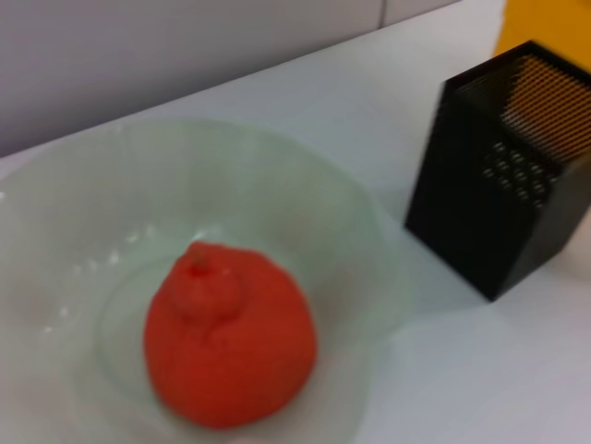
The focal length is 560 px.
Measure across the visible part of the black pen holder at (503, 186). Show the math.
Real size ≈ 13.7 cm
Edges: (475, 289), (545, 48)
Size in the image = sqrt((545 - 475)^2 + (289 - 48)^2) = 251 px
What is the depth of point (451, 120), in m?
0.28
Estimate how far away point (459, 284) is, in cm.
33.4
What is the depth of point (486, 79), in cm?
29.9
